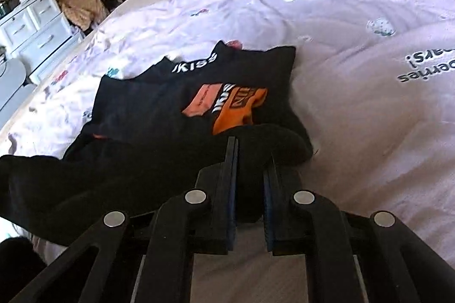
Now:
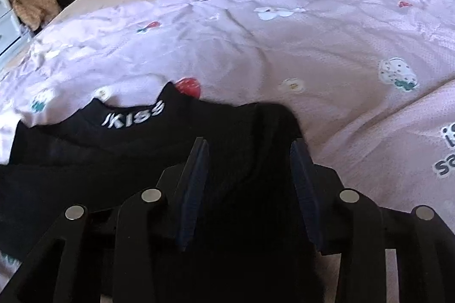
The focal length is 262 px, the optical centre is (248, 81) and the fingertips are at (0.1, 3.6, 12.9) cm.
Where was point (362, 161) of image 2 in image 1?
[345, 75]
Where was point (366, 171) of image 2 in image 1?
[348, 80]
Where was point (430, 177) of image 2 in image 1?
[393, 82]
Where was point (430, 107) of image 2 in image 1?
[401, 44]
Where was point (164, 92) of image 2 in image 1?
[216, 47]
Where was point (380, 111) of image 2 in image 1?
[362, 47]
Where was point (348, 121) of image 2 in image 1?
[338, 53]
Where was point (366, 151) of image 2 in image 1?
[349, 69]
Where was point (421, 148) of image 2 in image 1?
[389, 67]
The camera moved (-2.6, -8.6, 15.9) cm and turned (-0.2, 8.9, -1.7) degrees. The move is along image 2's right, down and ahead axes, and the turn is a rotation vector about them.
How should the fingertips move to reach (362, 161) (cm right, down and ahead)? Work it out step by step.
Same point in image 1: (345, 75)
Lens distortion: too large to triangulate
Estimated depth ≈ 23.2 cm
Right of the camera ≈ 11.1 cm
Down from the camera ≈ 8.0 cm
Offset = (right, down, depth) - fingertips = (11.1, 8.0, 23.2) - (0.1, 3.6, 12.9) = (11.0, 4.4, 10.3) cm
Between the fingers? no
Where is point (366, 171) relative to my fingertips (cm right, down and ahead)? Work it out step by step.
Same point in image 1: (348, 80)
Lens distortion: too large to triangulate
Estimated depth ≈ 22.2 cm
Right of the camera ≈ 11.2 cm
Down from the camera ≈ 8.7 cm
Offset = (right, down, depth) - fingertips = (11.2, 8.7, 22.2) - (0.1, 3.6, 12.9) = (11.1, 5.1, 9.3) cm
Between the fingers? no
